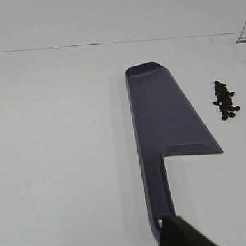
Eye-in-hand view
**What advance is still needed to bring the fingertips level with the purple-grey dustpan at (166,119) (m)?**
0.404 m

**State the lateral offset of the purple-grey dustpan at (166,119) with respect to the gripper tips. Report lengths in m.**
right by 0.146 m

